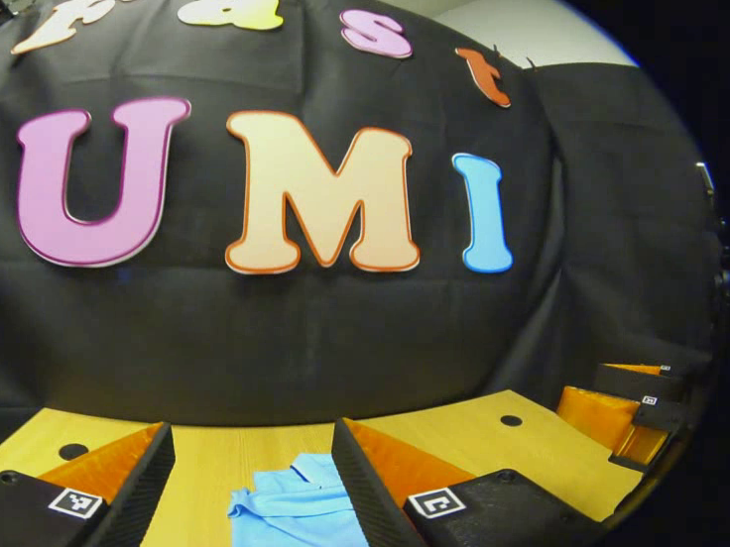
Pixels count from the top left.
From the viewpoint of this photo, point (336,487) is 33.2 centimetres away.
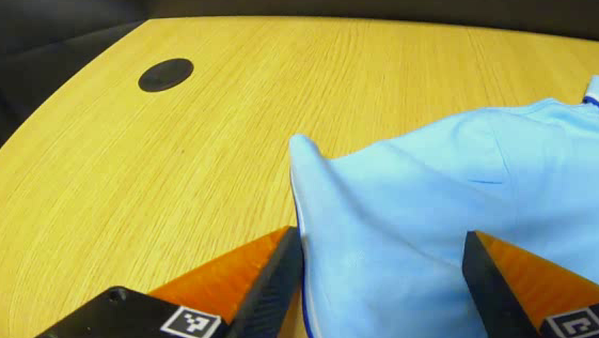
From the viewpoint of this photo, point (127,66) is 29.0 centimetres away.
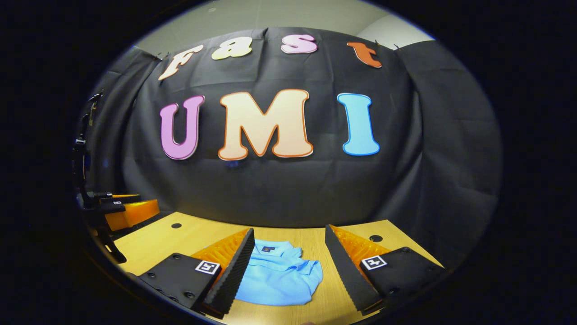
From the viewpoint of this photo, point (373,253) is 7.0 centimetres away.
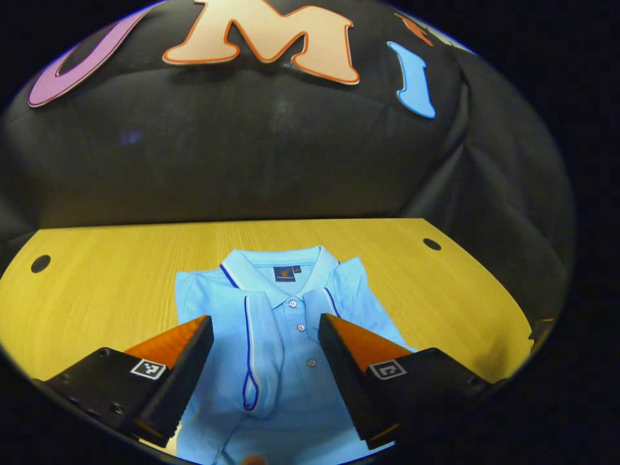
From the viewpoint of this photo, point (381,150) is 38.9 centimetres away.
